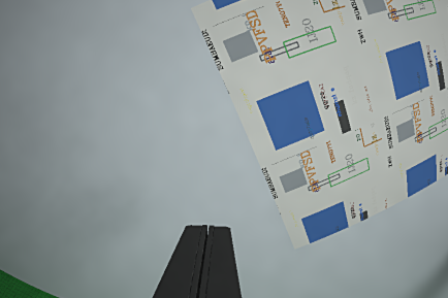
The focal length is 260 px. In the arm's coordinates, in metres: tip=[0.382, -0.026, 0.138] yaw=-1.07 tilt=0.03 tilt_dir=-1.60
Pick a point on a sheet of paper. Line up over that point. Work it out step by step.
Sheet of paper: pixel (361, 79)
Spot straight below the gripper: (215, 162)
Gap right in the picture ≈ 0.103 m
Gap up in the picture ≈ 0.065 m
Picture right, in the arm's axes = (cos(yaw), sin(yaw)) = (cos(-1.07), sin(-1.07)) = (0.480, -0.877)
Picture up, in the arm's axes = (-sin(yaw), cos(yaw)) = (0.877, 0.480)
Move = gap right * picture right + gap up * picture up = 0.103 * (0.480, -0.877) + 0.065 * (0.877, 0.480) = (0.106, -0.059) m
New position = tip + move = (0.382, -0.026) + (0.106, -0.059) = (0.488, -0.085) m
Distance to move = sqrt(0.106^2 + (-0.059)^2) = 0.121 m
Lined up to begin with (within 0.02 m)? 0.121 >= 0.02, so no
